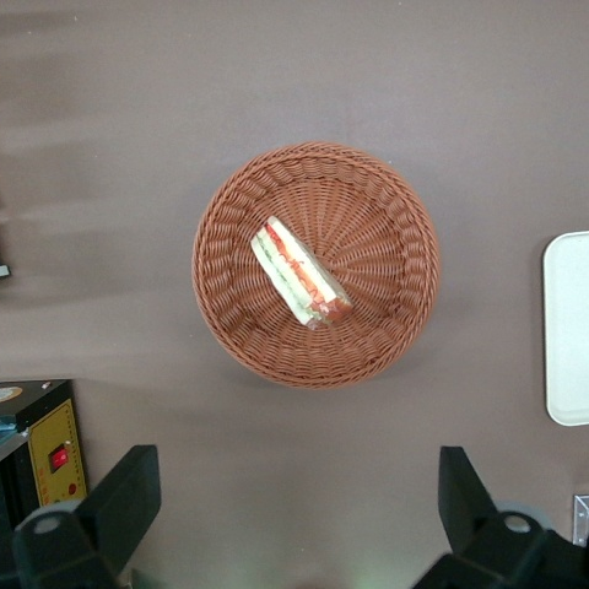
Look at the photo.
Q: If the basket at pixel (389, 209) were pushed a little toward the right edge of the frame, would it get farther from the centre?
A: yes
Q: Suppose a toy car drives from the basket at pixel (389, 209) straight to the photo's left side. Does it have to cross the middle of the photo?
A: yes
